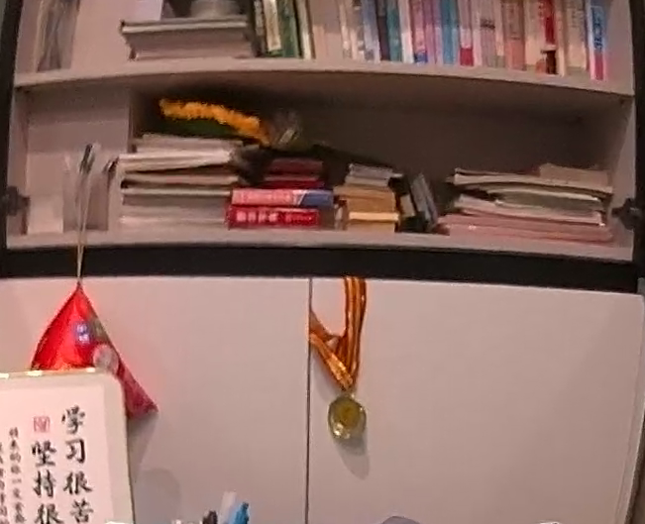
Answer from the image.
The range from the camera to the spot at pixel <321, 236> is 0.884 m.
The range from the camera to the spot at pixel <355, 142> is 1.141 m.
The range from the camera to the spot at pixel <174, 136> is 0.998 m.
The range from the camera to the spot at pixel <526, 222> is 0.978 m.
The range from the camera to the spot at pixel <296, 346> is 0.875 m.
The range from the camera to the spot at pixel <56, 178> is 0.964 m.
